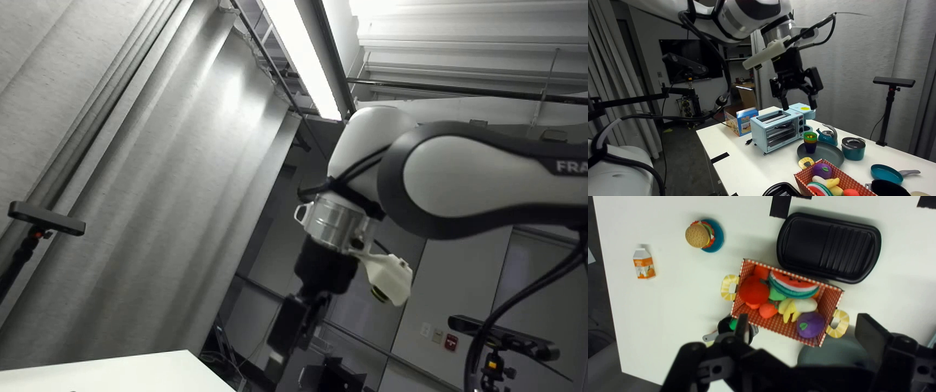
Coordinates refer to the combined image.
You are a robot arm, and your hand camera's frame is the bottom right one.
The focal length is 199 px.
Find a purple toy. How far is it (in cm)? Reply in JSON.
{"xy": [811, 325], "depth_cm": 51.8}
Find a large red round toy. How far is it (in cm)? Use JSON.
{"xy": [754, 289], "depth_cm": 51.7}
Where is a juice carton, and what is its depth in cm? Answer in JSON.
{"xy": [644, 264], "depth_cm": 66.3}
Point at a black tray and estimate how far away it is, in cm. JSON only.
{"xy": [805, 239], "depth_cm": 55.2}
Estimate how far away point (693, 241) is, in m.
0.56
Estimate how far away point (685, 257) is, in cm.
66.3
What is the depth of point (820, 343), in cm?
54.7
